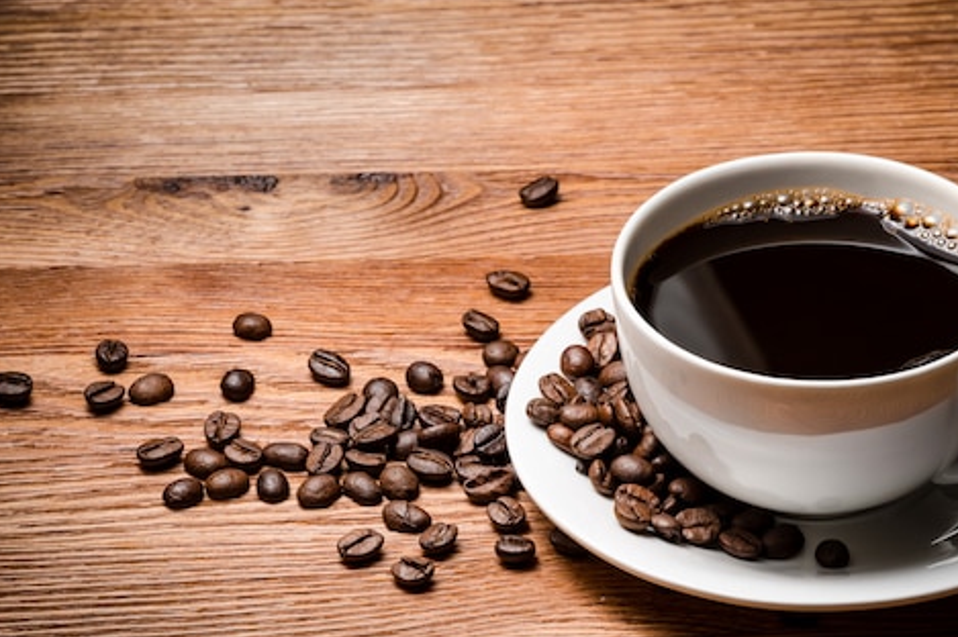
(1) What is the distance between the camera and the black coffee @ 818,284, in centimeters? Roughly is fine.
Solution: Approximately 55cm
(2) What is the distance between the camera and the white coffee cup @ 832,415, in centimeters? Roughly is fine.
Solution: Approximately 50cm
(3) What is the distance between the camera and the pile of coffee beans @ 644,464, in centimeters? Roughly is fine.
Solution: Approximately 55cm
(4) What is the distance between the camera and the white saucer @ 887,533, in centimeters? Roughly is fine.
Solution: Approximately 53cm
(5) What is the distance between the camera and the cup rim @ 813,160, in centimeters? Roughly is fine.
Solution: Approximately 57cm
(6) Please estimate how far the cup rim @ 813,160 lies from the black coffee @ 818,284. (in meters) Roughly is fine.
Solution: Approximately 0.04m
